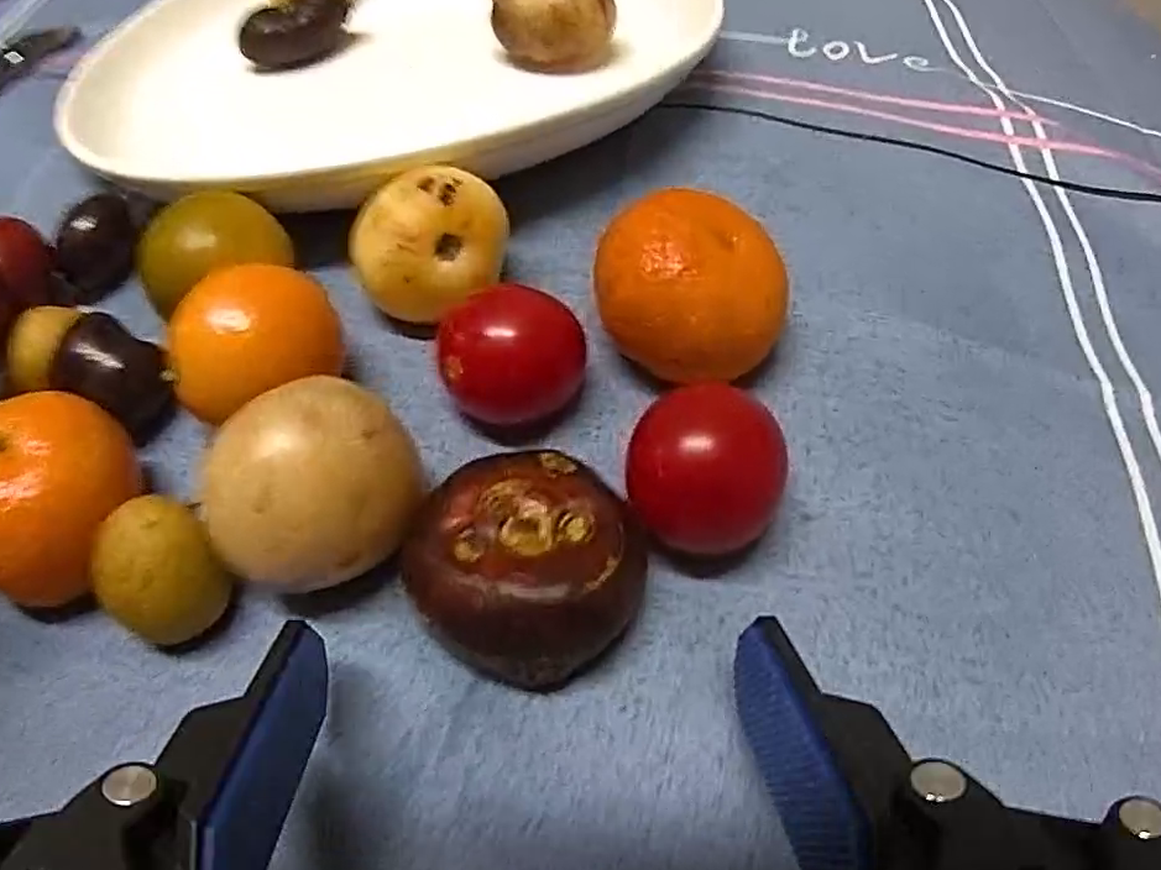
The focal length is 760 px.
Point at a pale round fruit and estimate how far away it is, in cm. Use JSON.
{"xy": [314, 482], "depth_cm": 11.9}
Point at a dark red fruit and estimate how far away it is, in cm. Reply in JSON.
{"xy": [706, 454], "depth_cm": 12.5}
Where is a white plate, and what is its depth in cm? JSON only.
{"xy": [163, 108], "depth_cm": 26.2}
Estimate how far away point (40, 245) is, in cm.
18.5
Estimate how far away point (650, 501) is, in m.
0.129
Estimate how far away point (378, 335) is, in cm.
18.1
